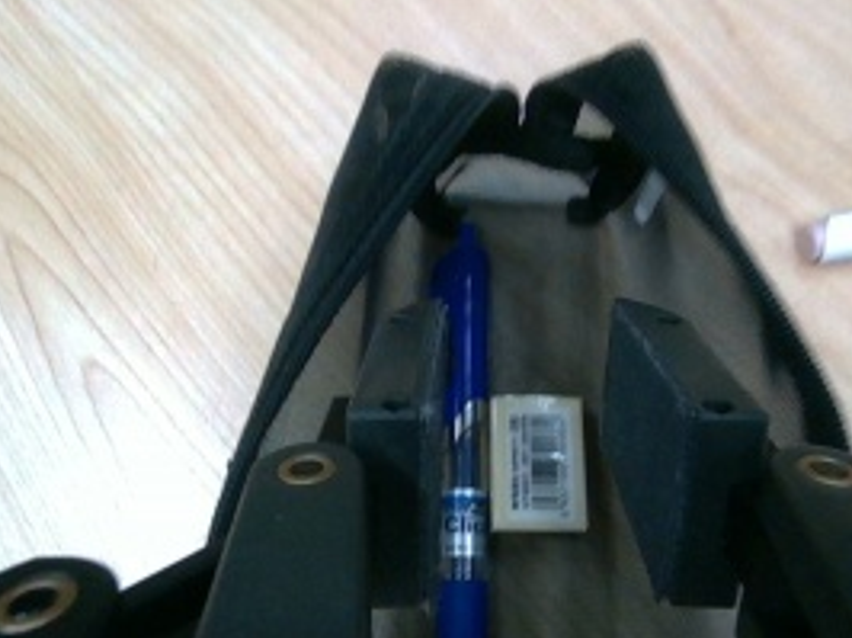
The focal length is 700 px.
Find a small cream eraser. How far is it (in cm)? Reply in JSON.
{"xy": [536, 418], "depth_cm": 17.0}
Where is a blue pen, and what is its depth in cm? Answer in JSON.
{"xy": [459, 286], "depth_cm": 18.8}
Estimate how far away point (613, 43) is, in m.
0.23
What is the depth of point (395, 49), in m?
0.23
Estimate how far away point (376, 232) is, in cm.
11.9
